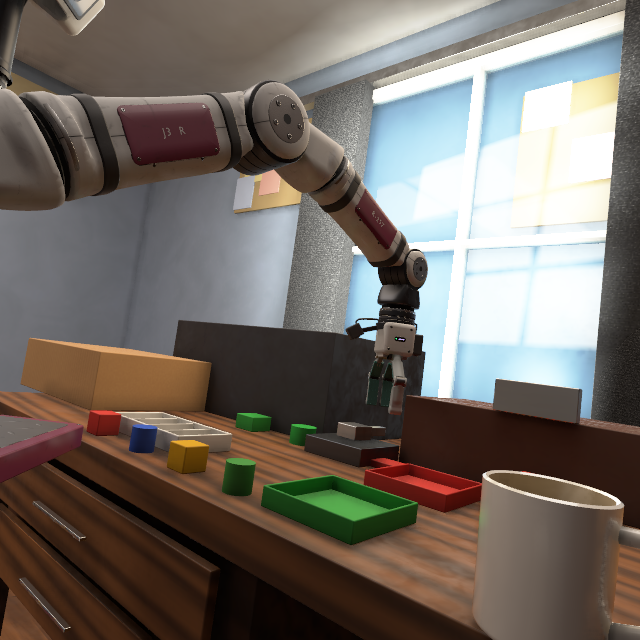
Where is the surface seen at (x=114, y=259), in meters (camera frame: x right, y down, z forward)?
(-1.644, -0.484, 3.845)

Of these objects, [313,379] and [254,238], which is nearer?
[313,379]

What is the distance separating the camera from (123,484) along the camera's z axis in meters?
0.609

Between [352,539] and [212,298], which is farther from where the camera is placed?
[212,298]

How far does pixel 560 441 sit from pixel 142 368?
0.817 meters

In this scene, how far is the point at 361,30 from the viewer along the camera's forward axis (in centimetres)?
254.0

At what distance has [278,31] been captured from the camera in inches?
103.74

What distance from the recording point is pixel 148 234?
12.983ft

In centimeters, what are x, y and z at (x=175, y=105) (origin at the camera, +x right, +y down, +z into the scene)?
(-15.1, -22.5, 50.3)

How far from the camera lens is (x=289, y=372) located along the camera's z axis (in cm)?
101.5

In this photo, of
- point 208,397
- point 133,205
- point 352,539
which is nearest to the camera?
point 352,539

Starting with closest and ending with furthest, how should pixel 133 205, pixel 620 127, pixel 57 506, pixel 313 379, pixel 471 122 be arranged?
pixel 57 506 → pixel 313 379 → pixel 620 127 → pixel 471 122 → pixel 133 205

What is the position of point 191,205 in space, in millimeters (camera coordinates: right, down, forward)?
(-966, -860, 3612)

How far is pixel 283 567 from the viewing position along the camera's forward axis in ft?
1.390

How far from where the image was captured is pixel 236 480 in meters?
0.532

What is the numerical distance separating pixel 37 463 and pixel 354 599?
1.056 feet

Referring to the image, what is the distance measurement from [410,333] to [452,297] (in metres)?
1.348

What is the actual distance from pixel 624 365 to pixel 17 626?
82.82 inches

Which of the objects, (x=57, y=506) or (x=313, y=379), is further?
(x=313, y=379)

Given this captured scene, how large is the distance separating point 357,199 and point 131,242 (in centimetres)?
363.6

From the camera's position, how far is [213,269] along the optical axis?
3314mm

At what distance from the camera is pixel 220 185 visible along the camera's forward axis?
341.1 centimetres

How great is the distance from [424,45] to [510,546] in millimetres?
2683
